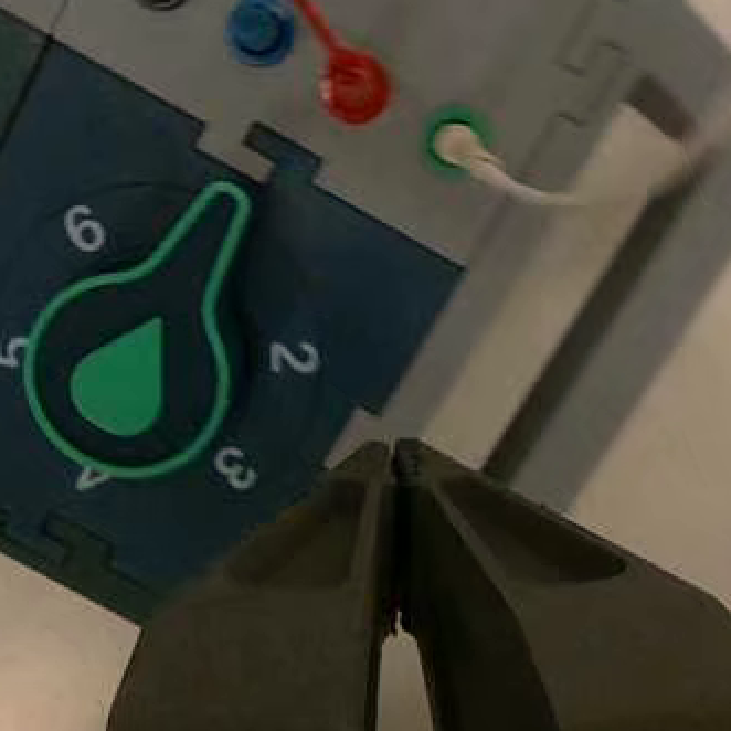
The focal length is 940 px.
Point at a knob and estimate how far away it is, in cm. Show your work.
Position in the image: (133, 374)
Endpoints: (35, 318), (231, 334)
Span in pixels = sqrt((231 - 35)**2 + (334 - 318)**2) = 197 px
Real span ~ 3.9 cm
Distance = focal length * real span / span in pixels = 940 * 3.9 / 197 = 18.6 cm
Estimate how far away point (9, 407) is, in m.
0.210
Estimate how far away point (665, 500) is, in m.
0.252
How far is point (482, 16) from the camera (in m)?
0.188
